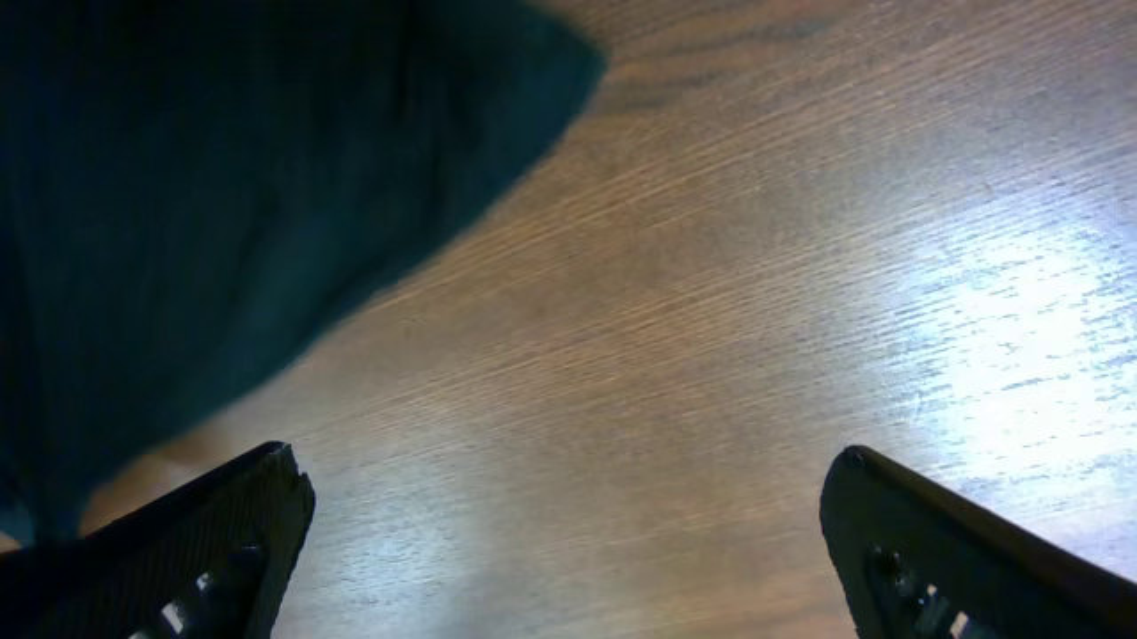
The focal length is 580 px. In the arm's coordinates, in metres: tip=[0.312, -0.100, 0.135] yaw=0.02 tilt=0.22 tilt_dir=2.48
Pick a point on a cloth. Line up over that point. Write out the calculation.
Cloth: pixel (262, 144)
Spot straight below the gripper: (626, 300)
Gap right in the picture ≈ -0.148 m
Gap up in the picture ≈ 0.061 m
Picture right, in the arm's axes = (cos(yaw), sin(yaw)) = (cos(0.02), sin(0.02)) = (1.000, 0.020)
Picture up, in the arm's axes = (-sin(yaw), cos(yaw)) = (-0.020, 1.000)
Move = gap right × picture right + gap up × picture up = -0.148 × (1.000, 0.020) + 0.061 × (-0.020, 1.000) = (-0.149, 0.058) m
New position = tip + move = (0.312, -0.100) + (-0.149, 0.058) = (0.163, -0.042) m
Length of the move = √((-0.149)² + 0.058²) = 0.160 m
Already lined up (within 0.02 m)? 0.160 ≥ 0.02, so no
